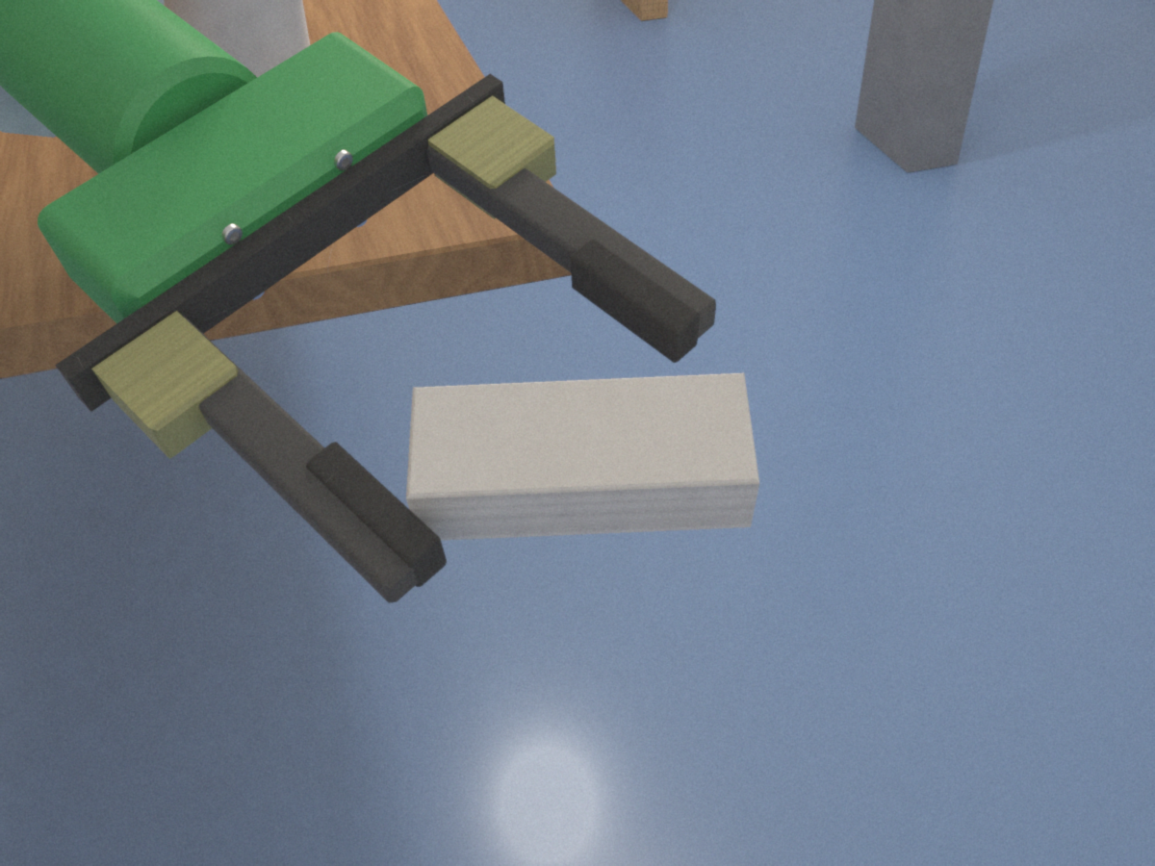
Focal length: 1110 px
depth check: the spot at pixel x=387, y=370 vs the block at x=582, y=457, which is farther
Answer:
spot at pixel x=387, y=370
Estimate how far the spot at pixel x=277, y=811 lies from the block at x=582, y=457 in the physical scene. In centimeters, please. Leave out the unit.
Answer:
103.4
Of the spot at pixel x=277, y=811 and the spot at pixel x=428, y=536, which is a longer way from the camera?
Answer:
spot at pixel x=277, y=811
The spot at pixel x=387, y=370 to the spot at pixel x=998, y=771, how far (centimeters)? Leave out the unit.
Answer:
101.8
